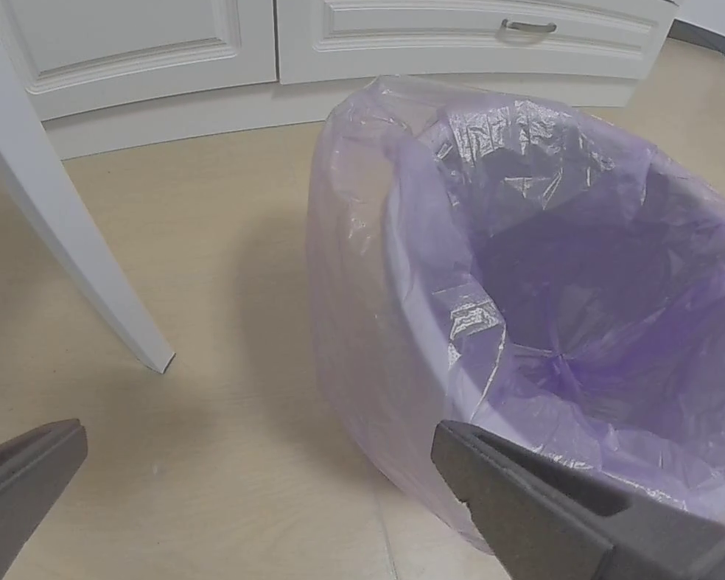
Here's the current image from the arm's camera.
distant one of the point at (57, 23), the point at (357, 154):
The point at (57, 23).
closest between the point at (26, 163) and the point at (129, 540):
The point at (26, 163).
the point at (271, 392) range from camera:
348 mm.
camera-nearest of the point at (394, 403) and the point at (132, 83):
The point at (394, 403).
